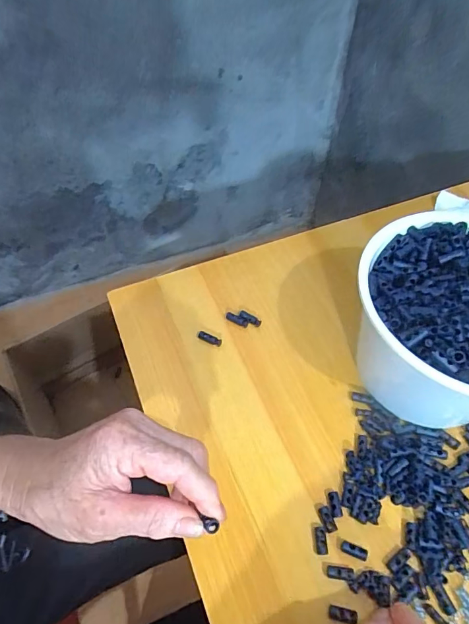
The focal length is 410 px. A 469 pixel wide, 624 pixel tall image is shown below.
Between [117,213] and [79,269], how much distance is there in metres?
0.186

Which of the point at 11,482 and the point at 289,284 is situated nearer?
the point at 11,482

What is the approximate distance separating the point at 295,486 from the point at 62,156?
781mm

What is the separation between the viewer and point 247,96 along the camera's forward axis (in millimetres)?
885

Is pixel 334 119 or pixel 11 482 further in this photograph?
pixel 334 119

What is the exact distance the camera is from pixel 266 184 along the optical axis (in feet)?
3.522

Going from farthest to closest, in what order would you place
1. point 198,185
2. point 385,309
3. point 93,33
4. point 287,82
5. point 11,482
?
point 198,185, point 287,82, point 93,33, point 385,309, point 11,482

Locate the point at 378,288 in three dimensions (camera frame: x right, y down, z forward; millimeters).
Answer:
(110, -18, 318)

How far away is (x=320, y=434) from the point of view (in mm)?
353

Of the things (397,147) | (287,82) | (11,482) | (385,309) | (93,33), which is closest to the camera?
(11,482)

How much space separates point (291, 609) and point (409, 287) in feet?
0.806

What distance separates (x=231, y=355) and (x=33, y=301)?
0.833 meters

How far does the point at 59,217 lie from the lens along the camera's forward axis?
3.059 ft

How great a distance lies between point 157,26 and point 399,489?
850 mm

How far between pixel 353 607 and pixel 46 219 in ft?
2.984

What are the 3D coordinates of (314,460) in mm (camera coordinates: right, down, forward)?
(66, 122, 339)

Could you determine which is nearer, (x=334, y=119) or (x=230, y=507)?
(x=230, y=507)

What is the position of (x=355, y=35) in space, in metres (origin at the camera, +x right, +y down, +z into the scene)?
(0.244, -0.559, 0.848)

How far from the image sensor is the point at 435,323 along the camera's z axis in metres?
0.292

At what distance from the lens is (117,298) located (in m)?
0.442

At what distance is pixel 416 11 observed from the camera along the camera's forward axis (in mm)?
689

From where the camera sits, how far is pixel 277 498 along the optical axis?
1.058ft

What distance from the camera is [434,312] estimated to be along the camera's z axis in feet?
0.982
